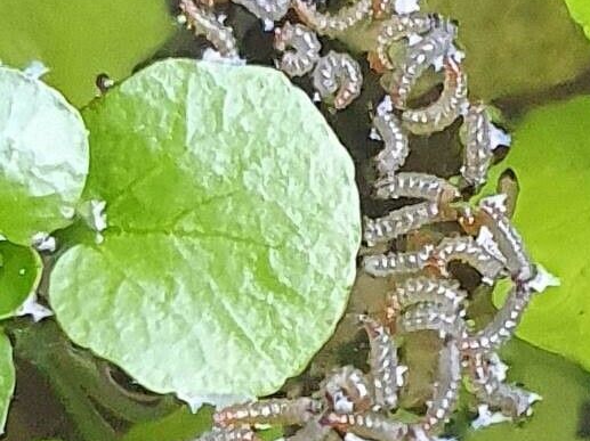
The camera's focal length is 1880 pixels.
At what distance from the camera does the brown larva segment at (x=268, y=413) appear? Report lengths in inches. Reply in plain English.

The z-distance from the camera to the brown larva segment at (x=268, y=413) is 4.1 inches.

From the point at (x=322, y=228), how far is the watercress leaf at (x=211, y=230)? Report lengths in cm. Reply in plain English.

As the crow flies, the point at (x=322, y=228) to the watercress leaf at (x=211, y=230) is 0.5 centimeters.

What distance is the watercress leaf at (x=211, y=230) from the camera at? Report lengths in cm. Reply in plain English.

From where the picture was taken, the watercress leaf at (x=211, y=230) is about 9.1 centimeters away.

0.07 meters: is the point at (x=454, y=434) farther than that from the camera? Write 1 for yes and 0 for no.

1

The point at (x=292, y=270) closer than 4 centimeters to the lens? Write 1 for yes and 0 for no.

0

